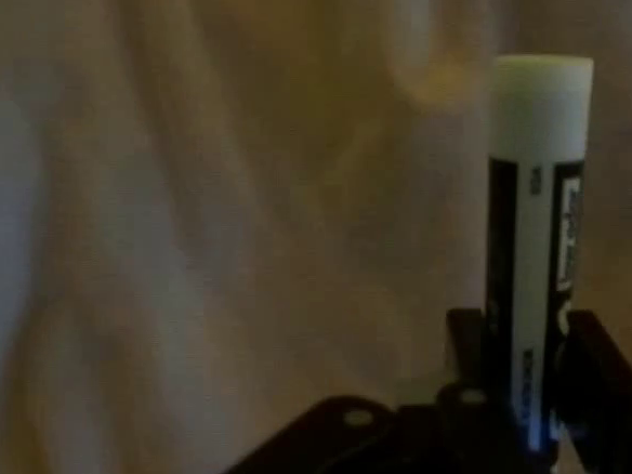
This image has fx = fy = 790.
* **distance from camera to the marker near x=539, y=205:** 13.7 centimetres
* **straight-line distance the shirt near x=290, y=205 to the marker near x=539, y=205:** 8.6 centimetres
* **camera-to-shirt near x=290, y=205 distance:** 20.9 centimetres
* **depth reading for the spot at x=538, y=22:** 18.7 centimetres
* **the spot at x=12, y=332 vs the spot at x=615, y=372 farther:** The spot at x=12, y=332
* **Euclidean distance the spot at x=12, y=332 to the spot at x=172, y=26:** 9.5 centimetres
